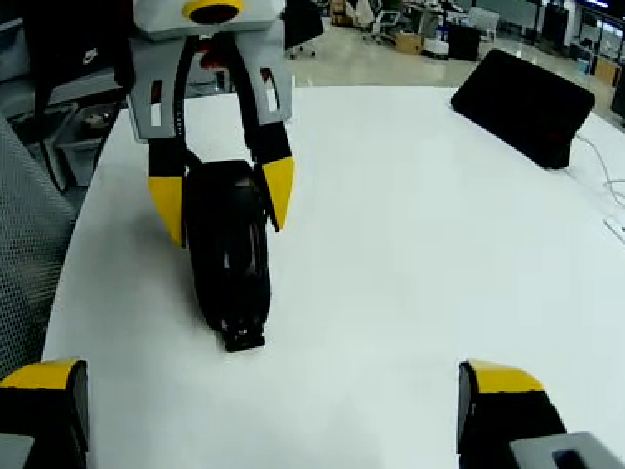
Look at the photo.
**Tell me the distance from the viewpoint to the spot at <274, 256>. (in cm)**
Around 26.4 cm.

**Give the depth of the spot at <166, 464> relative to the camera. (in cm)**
I'd estimate 14.1 cm.

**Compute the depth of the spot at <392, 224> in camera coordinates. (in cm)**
It's 30.3 cm away.

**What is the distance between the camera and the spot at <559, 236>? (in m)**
That's 0.305 m.

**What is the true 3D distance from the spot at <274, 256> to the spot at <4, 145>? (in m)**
That's roughly 0.249 m.

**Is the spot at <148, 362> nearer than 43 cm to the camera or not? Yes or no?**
yes

